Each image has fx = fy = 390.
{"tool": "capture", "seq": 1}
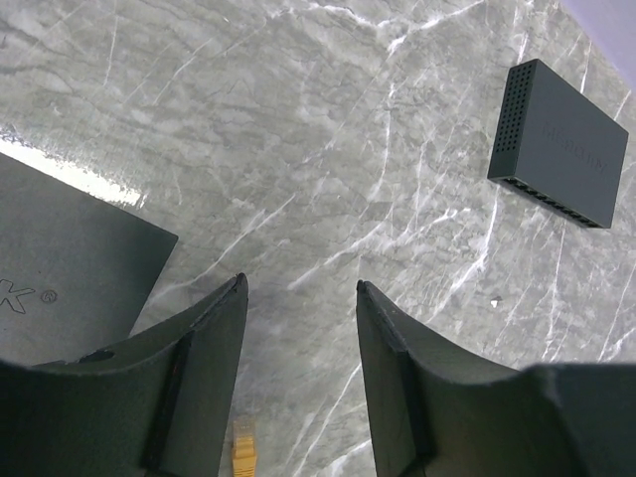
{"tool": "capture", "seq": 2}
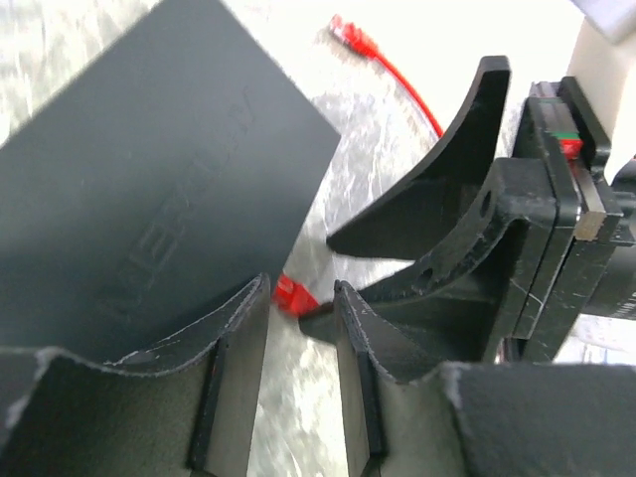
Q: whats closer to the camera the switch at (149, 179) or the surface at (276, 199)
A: the switch at (149, 179)
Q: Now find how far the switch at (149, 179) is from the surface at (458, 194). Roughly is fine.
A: approximately 0.13 metres
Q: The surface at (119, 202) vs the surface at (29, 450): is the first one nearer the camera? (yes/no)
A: no
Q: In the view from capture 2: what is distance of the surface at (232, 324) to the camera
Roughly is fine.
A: approximately 0.10 metres
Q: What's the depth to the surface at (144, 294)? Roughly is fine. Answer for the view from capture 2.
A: approximately 0.12 metres
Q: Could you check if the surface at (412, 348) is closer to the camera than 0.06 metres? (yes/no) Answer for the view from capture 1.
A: no
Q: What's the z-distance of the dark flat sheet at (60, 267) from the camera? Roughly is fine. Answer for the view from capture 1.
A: approximately 0.16 metres
